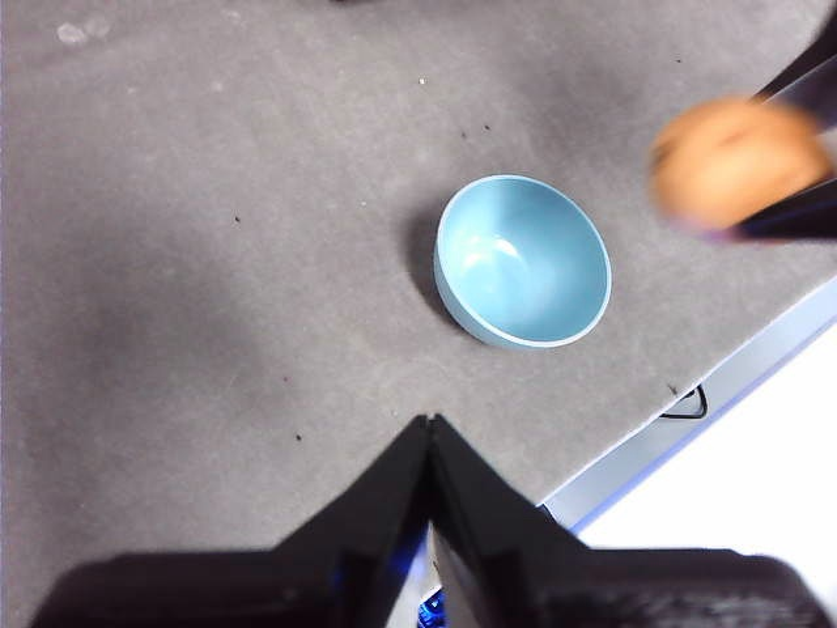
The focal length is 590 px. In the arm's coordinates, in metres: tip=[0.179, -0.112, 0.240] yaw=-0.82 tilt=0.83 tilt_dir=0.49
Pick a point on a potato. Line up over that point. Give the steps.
Potato: at (738, 160)
Where the gripper would land: (315, 544)
Error right in the image ≈ 0.099 m
Error up in the image ≈ 0.097 m
Image right, in the arm's axes = (cos(yaw), sin(yaw)) = (cos(-0.82), sin(-0.82)) = (0.682, -0.731)
Image up, in the arm's axes = (-sin(yaw), cos(yaw)) = (0.731, 0.682)
Move = error right * image right + error up * image up = 0.099 * (0.682, -0.731) + 0.097 * (0.731, 0.682) = (0.138, -0.006) m
Goal = tip + move = (0.179, -0.112) + (0.138, -0.006) = (0.317, -0.118) m
Length of the move = sqrt(0.138^2 + (-0.006)^2) = 0.138 m
Lined up before moving (within 0.02 m)? 0.138 >= 0.02, so no
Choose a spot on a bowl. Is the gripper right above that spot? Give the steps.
Bowl: at (523, 262)
Where the gripper would land: (315, 544)
Error right in the image ≈ 0.132 m
Error up in the image ≈ 0.190 m
Image right, in the arm's axes = (cos(yaw), sin(yaw)) = (cos(-0.82), sin(-0.82)) = (0.682, -0.731)
Image up, in the arm's axes = (-sin(yaw), cos(yaw)) = (0.731, 0.682)
Move = error right * image right + error up * image up = 0.132 * (0.682, -0.731) + 0.190 * (0.731, 0.682) = (0.229, 0.033) m
Goal = tip + move = (0.179, -0.112) + (0.229, 0.033) = (0.408, -0.079) m
Length of the move = sqrt(0.229^2 + 0.033^2) = 0.231 m
Lined up (within 0.02 m)? 0.231 >= 0.02, so no
